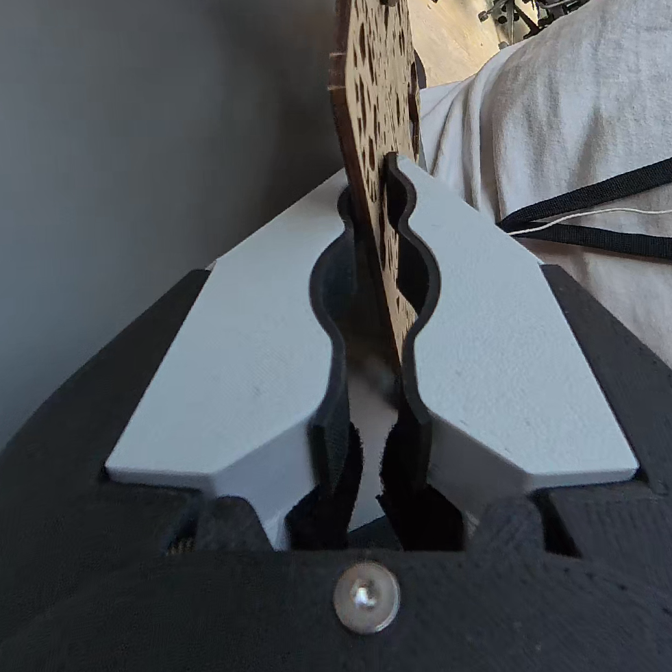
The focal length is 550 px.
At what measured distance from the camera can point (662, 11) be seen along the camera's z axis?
285 mm

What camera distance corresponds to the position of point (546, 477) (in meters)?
0.067

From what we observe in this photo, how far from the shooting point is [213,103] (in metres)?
0.161

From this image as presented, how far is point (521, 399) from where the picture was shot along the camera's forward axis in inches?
2.93

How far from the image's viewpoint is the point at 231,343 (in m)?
0.085

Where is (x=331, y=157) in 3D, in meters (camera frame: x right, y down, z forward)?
(-0.001, -0.074, 0.212)

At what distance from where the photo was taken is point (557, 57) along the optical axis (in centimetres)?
31.7

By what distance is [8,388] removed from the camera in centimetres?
11.1

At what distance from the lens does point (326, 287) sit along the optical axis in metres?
0.097

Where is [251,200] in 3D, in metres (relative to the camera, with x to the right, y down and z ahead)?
(-0.026, -0.045, 0.170)

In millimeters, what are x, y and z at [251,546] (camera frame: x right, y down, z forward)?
(-8, 20, 64)

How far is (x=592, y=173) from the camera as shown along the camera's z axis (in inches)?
11.86
